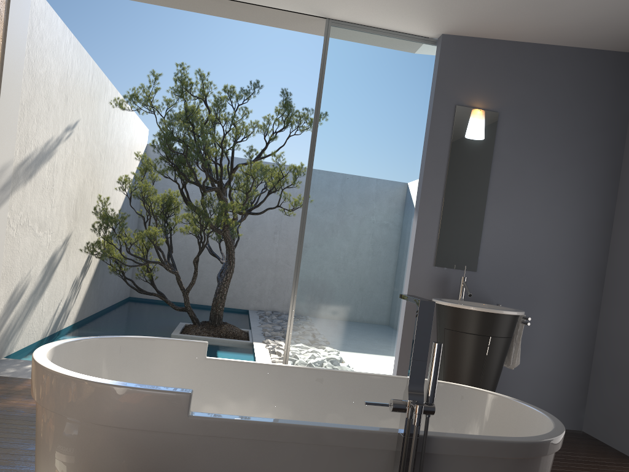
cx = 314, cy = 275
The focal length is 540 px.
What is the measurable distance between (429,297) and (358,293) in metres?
0.56

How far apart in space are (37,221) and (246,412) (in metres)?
3.42

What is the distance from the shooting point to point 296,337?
14.1 feet

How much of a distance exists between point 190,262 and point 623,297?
734 centimetres

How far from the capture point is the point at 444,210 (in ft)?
14.0

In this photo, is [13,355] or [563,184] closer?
[563,184]

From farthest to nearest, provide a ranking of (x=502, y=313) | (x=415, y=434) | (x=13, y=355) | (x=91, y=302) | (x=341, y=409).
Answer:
(x=91, y=302), (x=13, y=355), (x=502, y=313), (x=341, y=409), (x=415, y=434)

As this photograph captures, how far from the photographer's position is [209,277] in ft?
32.7

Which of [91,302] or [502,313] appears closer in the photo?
[502,313]

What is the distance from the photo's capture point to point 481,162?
14.1 feet

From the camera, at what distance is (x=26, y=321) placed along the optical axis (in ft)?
16.2

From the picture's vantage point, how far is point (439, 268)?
4313 millimetres

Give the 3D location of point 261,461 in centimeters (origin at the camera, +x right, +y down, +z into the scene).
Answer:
(-17, 60, 176)

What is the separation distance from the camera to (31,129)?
4.54 metres

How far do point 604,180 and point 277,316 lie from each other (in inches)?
241

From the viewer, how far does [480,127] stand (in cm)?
423

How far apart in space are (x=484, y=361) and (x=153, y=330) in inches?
180

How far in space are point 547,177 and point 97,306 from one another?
5932mm

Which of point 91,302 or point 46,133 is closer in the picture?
point 46,133

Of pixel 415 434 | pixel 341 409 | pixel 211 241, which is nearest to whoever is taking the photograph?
pixel 415 434

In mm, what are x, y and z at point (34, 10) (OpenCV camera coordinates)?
(-2227, -2106, 4325)

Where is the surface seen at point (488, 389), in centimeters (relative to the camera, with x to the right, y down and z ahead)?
(121, 79, 378)

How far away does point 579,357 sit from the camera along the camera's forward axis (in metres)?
4.53
